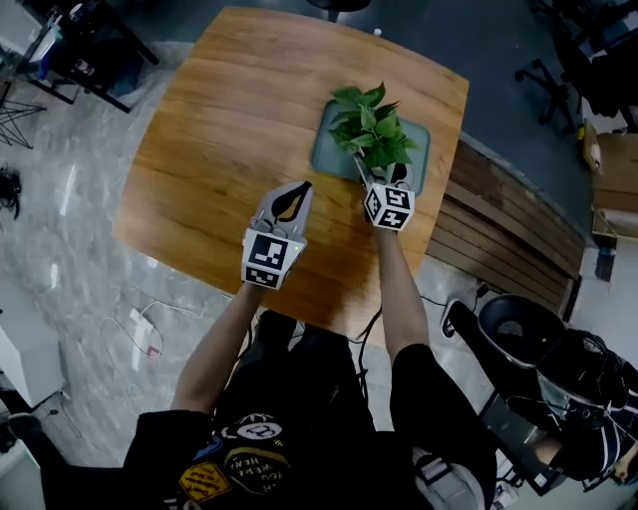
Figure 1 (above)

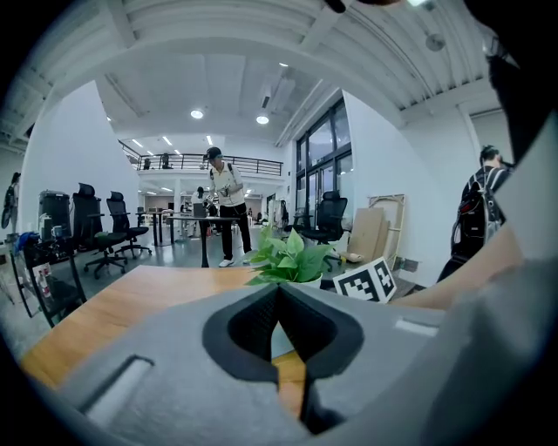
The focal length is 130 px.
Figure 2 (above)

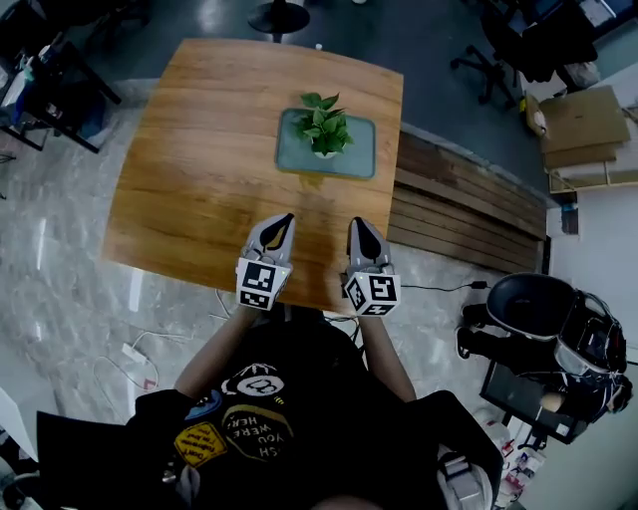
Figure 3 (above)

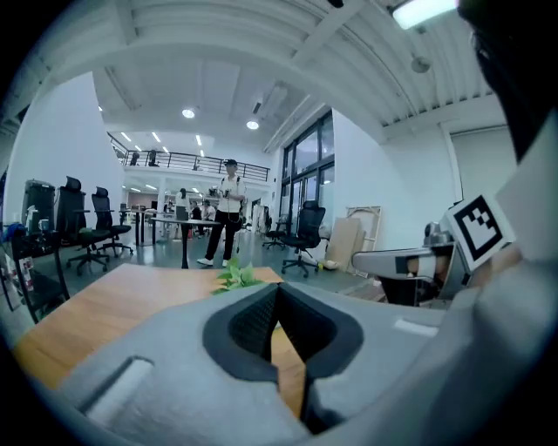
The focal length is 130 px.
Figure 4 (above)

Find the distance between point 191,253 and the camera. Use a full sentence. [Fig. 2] Point 191,253 lies at roughly 2.19 m from the camera.
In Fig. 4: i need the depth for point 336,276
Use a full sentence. The range from the camera to point 336,276 is 1.96 m.
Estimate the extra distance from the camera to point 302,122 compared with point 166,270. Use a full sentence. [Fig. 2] Point 302,122 is more remote from the camera than point 166,270 by 4.03 m.
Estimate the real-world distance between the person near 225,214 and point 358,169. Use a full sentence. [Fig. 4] The real-world distance between the person near 225,214 and point 358,169 is approximately 2.73 m.
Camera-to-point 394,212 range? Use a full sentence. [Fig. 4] Seen from the camera, point 394,212 lies at a depth of 1.76 m.
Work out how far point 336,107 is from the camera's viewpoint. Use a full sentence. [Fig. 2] The depth at point 336,107 is 3.38 m.
